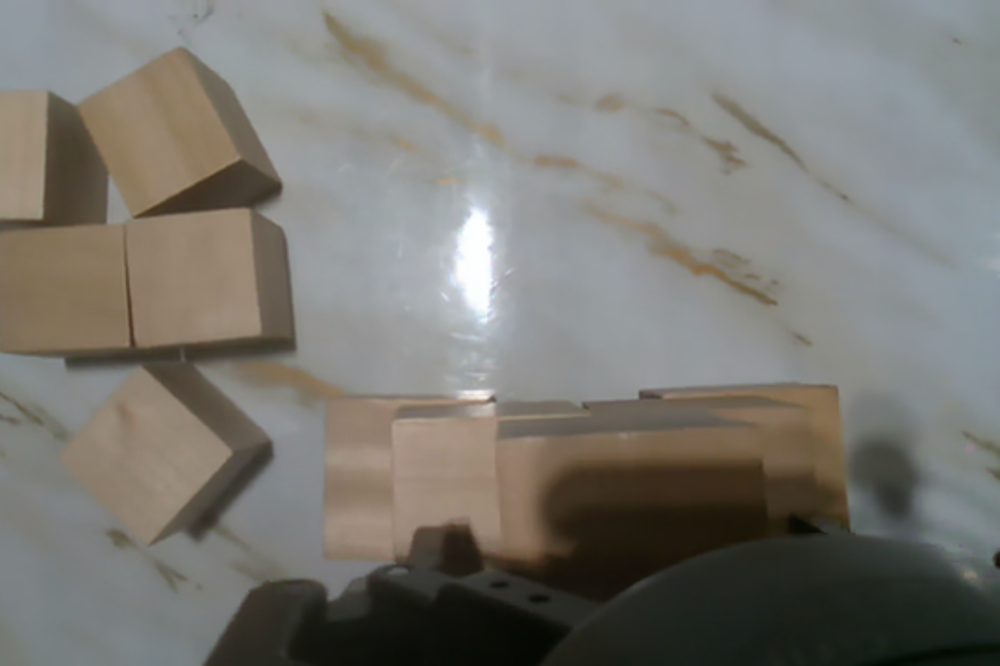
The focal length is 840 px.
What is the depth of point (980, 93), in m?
0.352
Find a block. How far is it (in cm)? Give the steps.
Pixel: (156, 456)
Endpoints: (105, 506), (219, 392)
Size in pixels = √((219 − 105)² + (506 − 392)²) = 161 px
Physical size ≈ 6.2 cm
Depth = focal length × physical size ÷ size in pixels = 840 × 6.2 ÷ 161 = 32.3 cm
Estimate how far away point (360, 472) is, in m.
0.303
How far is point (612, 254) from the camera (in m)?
0.359
